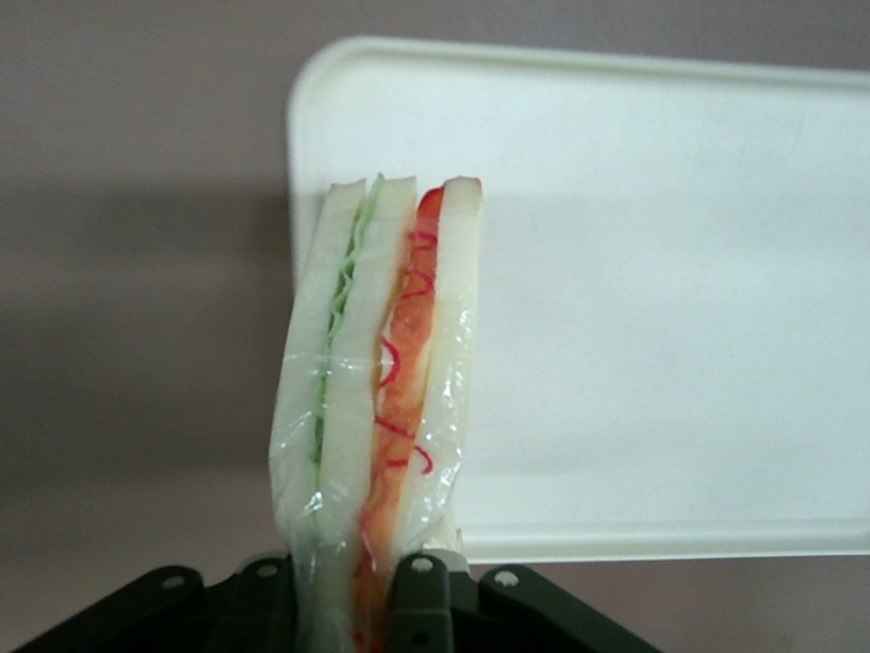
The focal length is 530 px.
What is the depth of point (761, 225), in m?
0.26
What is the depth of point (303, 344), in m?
0.14
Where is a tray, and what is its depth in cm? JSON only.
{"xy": [653, 272], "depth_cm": 26.4}
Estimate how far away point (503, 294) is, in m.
0.26
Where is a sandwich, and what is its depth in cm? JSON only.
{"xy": [382, 410], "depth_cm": 12.7}
